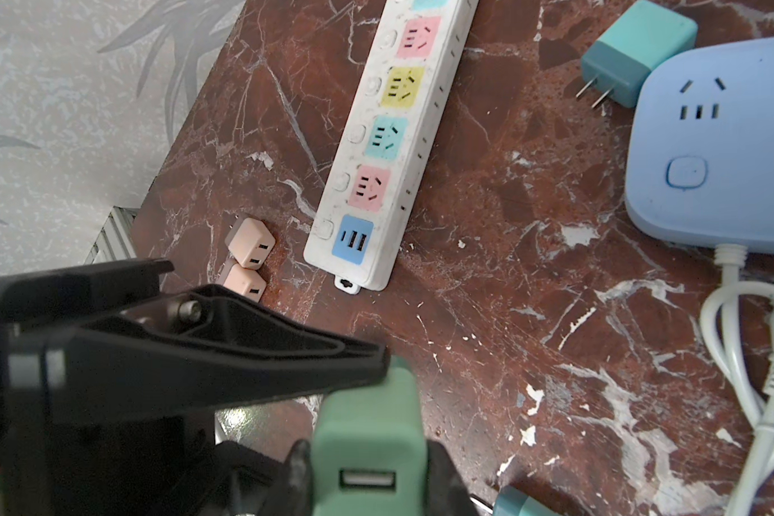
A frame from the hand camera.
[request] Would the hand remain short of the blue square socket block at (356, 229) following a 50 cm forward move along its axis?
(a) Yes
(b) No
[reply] (b) No
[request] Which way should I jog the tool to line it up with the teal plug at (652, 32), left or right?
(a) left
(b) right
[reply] (b) right
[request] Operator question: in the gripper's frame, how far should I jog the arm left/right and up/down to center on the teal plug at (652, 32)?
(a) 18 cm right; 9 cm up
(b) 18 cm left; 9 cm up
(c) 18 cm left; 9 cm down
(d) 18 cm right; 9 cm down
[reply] (a) 18 cm right; 9 cm up
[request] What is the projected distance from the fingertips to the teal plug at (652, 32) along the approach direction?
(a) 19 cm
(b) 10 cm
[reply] (a) 19 cm
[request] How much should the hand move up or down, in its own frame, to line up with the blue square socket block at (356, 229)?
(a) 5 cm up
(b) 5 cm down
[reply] (b) 5 cm down
